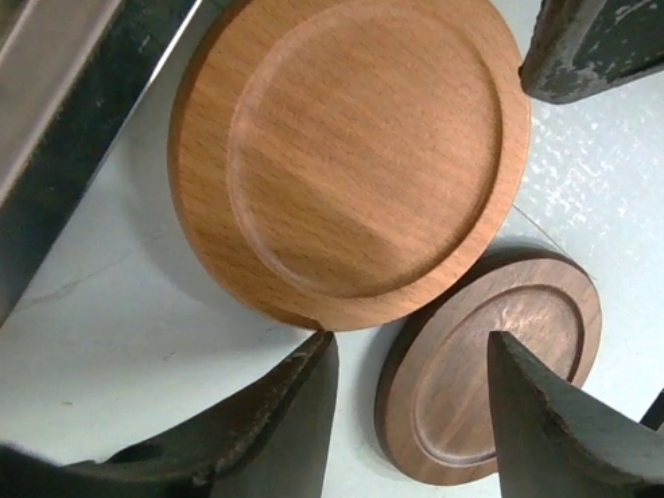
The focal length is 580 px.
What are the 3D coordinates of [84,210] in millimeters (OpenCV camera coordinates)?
(-48, -7, 122)

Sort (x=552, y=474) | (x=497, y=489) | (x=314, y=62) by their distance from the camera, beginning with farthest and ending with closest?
1. (x=497, y=489)
2. (x=314, y=62)
3. (x=552, y=474)

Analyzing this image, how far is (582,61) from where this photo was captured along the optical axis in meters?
0.081

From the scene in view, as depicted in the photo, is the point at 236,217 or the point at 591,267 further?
the point at 591,267

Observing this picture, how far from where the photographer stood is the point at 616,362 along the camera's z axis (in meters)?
0.221

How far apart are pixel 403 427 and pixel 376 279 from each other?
0.055 meters

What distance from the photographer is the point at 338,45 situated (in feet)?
0.399

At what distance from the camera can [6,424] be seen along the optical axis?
0.134 metres

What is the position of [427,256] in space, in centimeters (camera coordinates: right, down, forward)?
(2.6, 0.2, 15.1)

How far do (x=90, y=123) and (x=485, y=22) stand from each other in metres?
0.086

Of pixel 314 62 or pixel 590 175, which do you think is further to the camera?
pixel 590 175

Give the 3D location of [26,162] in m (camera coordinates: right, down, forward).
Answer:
(-0.050, -0.014, 0.105)

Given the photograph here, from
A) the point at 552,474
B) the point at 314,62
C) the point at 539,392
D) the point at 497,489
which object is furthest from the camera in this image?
the point at 497,489

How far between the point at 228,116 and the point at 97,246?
0.126 feet

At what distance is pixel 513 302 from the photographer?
0.174 metres

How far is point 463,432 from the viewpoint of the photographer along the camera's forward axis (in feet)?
0.616

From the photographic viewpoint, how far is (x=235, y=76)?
116 millimetres

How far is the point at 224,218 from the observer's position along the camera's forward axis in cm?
12.6

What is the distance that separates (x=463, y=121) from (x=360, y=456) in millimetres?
108

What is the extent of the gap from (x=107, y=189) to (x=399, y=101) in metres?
0.064

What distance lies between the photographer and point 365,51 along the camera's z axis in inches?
4.89

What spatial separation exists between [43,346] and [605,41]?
122 millimetres

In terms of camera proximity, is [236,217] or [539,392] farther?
[236,217]
